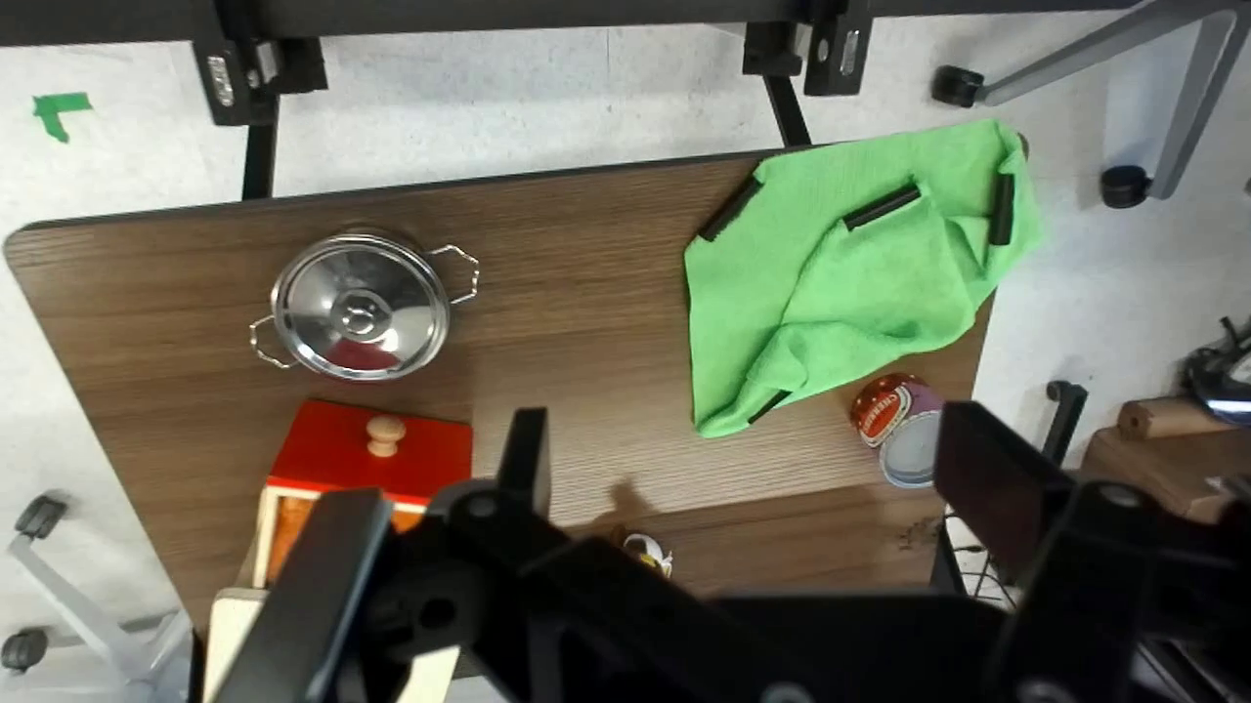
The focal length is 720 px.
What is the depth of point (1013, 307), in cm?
140.4
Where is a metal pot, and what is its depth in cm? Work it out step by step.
Pixel: (358, 315)
Endpoints: (271, 289), (449, 319)
Size in the image = sqrt((449 - 271)^2 + (319 - 289)^2) = 181 px
Actual size ≈ 10.5 cm
Distance from the camera = focal length * actual size / size in the image = 720 * 10.5 / 181 = 41.8 cm
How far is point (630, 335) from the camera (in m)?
0.504
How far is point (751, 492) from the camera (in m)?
0.592
